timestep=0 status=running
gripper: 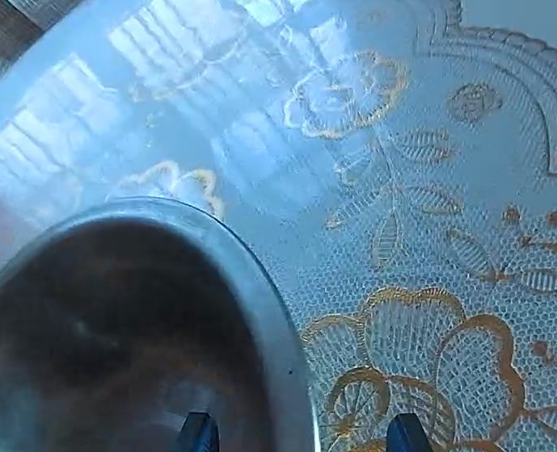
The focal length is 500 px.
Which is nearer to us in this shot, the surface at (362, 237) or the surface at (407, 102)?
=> The surface at (362, 237) is closer to the camera.
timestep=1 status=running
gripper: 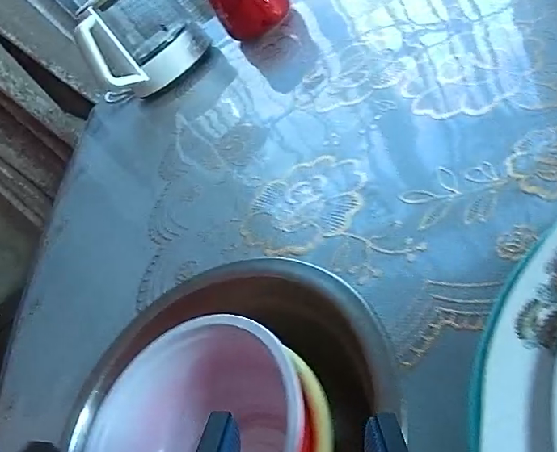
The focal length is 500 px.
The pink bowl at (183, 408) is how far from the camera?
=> 0.21 m from the camera.
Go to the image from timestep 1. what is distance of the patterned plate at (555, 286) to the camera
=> Roughly 0.15 m from the viewpoint.
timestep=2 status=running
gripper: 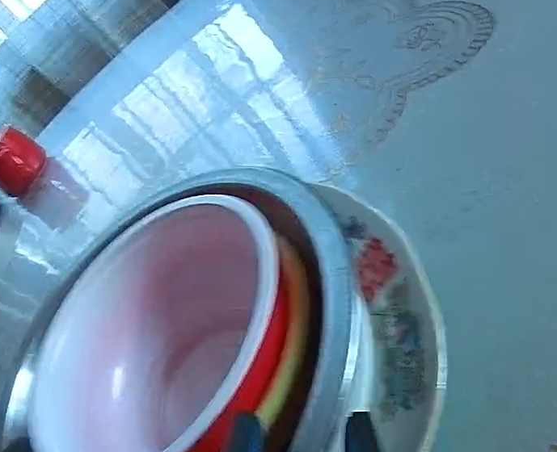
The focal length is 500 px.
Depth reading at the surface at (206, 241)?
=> The surface at (206, 241) sits about 0.19 m away.
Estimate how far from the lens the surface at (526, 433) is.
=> That's 0.14 m.
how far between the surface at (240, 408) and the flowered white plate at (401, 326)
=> Just about 0.06 m.
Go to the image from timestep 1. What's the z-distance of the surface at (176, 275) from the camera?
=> Close to 0.35 m.
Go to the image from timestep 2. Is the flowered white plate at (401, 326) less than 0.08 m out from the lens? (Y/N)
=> N.
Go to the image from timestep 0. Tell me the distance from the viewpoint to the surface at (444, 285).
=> The camera is 0.14 m from the surface at (444, 285).
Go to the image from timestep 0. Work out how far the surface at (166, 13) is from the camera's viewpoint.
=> It's about 0.37 m away.
